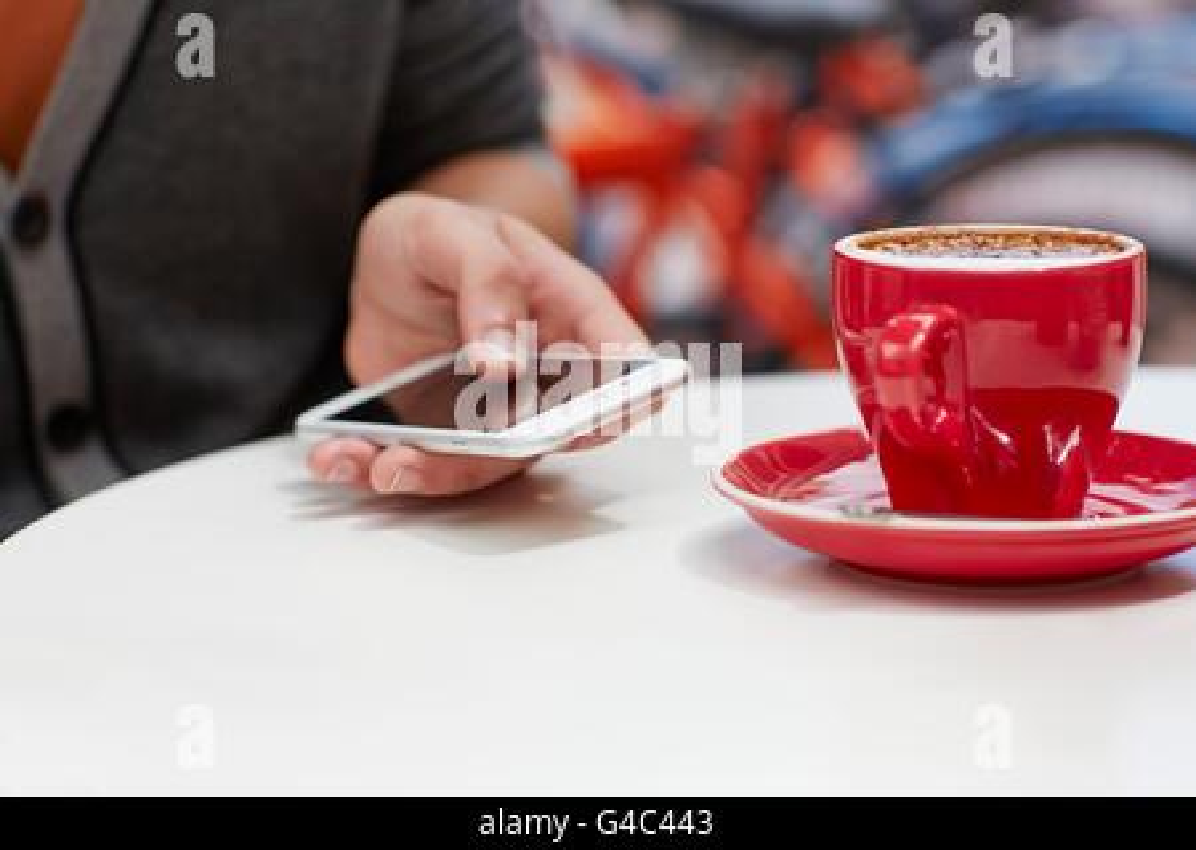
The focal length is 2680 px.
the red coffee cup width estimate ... 8.0 cm.
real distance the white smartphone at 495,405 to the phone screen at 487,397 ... 1.0 cm.
